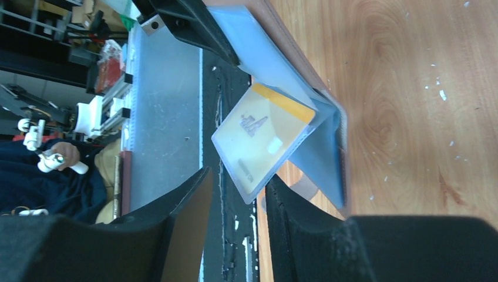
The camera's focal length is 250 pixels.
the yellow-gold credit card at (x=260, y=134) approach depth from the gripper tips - 0.7 inches
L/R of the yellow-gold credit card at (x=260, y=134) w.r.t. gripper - Right
